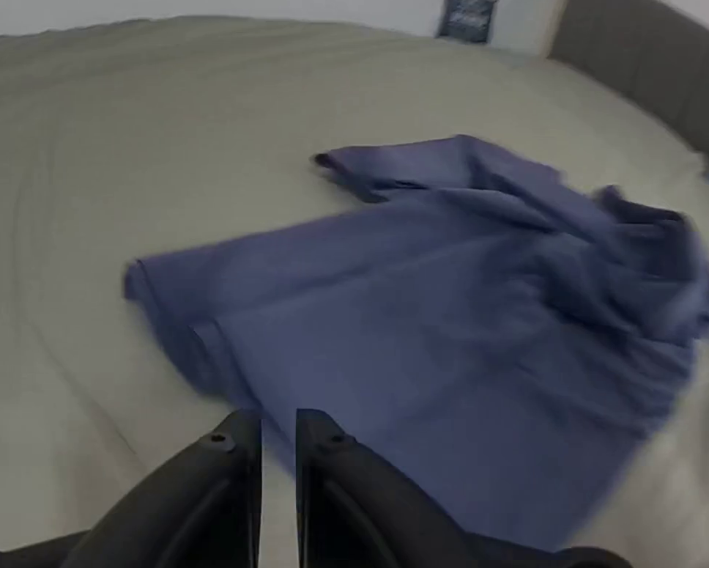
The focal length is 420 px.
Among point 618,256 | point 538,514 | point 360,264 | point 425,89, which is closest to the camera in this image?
point 538,514

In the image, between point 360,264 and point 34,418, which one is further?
point 360,264

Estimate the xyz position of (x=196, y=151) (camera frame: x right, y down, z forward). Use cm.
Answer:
(-15.2, -12.8, 36.9)

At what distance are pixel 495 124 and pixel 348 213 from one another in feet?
1.188

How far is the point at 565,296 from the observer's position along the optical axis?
325mm

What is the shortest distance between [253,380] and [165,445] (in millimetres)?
61

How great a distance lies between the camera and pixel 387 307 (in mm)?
285

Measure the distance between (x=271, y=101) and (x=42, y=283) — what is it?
34.4 cm

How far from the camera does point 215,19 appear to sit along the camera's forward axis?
674 mm

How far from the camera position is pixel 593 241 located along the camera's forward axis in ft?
1.149

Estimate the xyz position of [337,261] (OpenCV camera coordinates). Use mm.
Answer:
(-12, -16, 300)

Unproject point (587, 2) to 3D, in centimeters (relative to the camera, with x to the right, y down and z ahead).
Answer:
(67.7, -71.9, 85.5)

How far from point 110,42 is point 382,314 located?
2.077 ft

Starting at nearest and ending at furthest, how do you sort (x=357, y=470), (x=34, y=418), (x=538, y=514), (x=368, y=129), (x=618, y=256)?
(x=357, y=470)
(x=34, y=418)
(x=538, y=514)
(x=618, y=256)
(x=368, y=129)

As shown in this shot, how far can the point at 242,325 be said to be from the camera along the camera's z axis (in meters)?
0.248

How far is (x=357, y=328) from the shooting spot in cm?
26.9

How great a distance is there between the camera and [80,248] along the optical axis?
10.36 inches

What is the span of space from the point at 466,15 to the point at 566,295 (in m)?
0.982

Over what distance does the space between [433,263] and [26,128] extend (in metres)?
0.445

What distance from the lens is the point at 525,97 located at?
0.685 metres

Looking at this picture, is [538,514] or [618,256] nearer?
[538,514]

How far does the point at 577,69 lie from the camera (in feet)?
3.130
